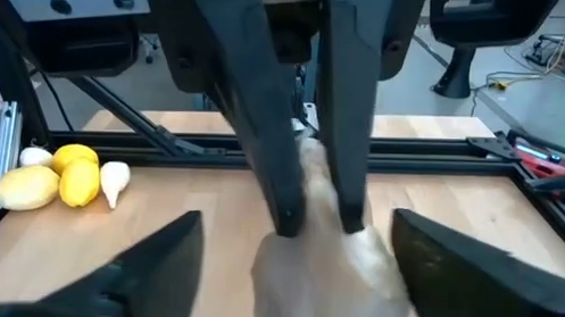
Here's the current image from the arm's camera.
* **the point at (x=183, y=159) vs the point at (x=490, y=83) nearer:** point at (x=183, y=159)
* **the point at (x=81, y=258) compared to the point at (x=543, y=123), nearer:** point at (x=81, y=258)
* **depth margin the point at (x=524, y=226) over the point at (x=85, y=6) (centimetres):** 37.2
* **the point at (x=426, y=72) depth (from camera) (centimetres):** 346.7
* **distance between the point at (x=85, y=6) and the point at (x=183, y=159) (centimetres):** 45.2
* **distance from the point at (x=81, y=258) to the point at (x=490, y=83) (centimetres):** 353.2
